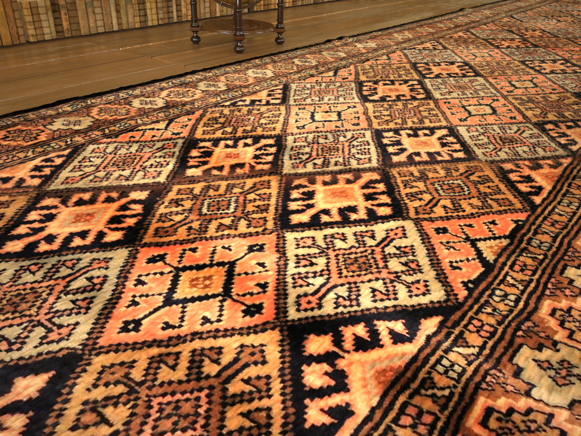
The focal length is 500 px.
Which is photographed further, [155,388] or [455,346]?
[455,346]

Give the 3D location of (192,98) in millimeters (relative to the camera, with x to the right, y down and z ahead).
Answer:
(-872, -1147, 4457)

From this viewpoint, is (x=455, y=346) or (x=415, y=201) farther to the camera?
(x=415, y=201)

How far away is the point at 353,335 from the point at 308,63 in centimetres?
444

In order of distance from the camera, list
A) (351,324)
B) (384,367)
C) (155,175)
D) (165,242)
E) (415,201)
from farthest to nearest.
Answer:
1. (155,175)
2. (415,201)
3. (165,242)
4. (351,324)
5. (384,367)

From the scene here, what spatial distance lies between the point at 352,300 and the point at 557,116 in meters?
3.31

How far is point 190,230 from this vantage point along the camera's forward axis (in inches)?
101

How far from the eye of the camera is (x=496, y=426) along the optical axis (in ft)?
5.27

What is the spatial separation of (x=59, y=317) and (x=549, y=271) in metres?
2.15

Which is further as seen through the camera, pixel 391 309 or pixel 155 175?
pixel 155 175

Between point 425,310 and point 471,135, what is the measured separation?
2263 millimetres

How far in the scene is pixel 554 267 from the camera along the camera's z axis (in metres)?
2.38

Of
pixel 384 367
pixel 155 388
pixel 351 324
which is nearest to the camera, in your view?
pixel 155 388

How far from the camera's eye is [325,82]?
16.6 feet

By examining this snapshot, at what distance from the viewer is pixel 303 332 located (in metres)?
1.94

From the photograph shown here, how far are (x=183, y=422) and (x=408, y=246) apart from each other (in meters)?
1.41

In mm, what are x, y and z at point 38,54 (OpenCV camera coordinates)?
(-2891, -1985, 5767)

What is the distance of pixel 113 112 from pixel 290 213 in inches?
82.7

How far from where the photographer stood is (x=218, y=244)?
2.46 metres

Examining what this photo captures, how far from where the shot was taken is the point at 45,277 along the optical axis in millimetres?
2184

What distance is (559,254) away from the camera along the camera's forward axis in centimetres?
248

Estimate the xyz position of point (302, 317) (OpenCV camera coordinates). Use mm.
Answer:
(49, 357, 2021)

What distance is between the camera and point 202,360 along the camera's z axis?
1.80 metres
